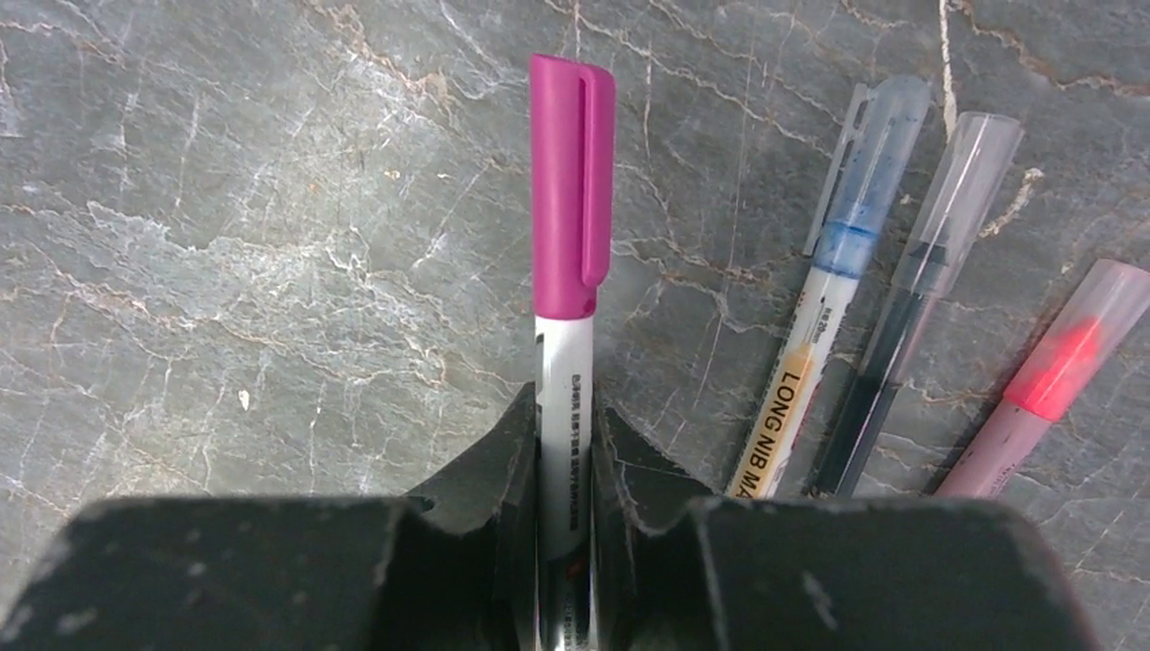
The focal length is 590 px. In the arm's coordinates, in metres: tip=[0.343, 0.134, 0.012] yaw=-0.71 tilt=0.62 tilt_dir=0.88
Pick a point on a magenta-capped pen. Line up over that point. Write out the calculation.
Magenta-capped pen: at (572, 87)
Where the gripper would land: (565, 393)
Offset right in the image ≈ 0.002 m
Offset up in the image ≈ 0.068 m
Image right, in the arm's axes = (cos(yaw), sin(yaw)) = (cos(-0.71), sin(-0.71)) = (0.758, -0.652)
Image up, in the arm's axes = (-sin(yaw), cos(yaw)) = (0.652, 0.758)
Move = offset right * image right + offset up * image up = 0.002 * (0.758, -0.652) + 0.068 * (0.652, 0.758) = (0.046, 0.050) m
New position = tip + move = (0.343, 0.134) + (0.046, 0.050) = (0.389, 0.184) m
Distance to move = sqrt(0.046^2 + 0.050^2) = 0.068 m
Lined up before the move (within 0.02 m)? 0.068 >= 0.02, so no
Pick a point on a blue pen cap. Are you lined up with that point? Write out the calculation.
Blue pen cap: at (884, 136)
Where the gripper would land: (565, 393)
Offset right in the image ≈ 0.069 m
Offset up in the image ≈ 0.063 m
Image right, in the arm's axes = (cos(yaw), sin(yaw)) = (cos(-0.71), sin(-0.71)) = (0.758, -0.652)
Image up, in the arm's axes = (-sin(yaw), cos(yaw)) = (0.652, 0.758)
Move = offset right * image right + offset up * image up = 0.069 * (0.758, -0.652) + 0.063 * (0.652, 0.758) = (0.093, 0.003) m
New position = tip + move = (0.343, 0.134) + (0.093, 0.003) = (0.436, 0.137) m
Distance to move = sqrt(0.093^2 + 0.003^2) = 0.093 m
Lined up (within 0.02 m)? 0.093 >= 0.02, so no
